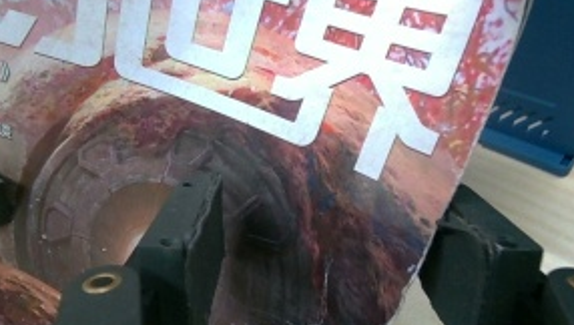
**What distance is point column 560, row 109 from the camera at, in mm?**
182 mm

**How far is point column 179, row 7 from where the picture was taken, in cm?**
9.5 cm

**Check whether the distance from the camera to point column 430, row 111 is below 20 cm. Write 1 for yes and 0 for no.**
1

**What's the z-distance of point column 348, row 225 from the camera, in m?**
0.090 m

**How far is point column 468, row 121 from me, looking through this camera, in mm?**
80 mm

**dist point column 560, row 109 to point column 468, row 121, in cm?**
13.0 cm

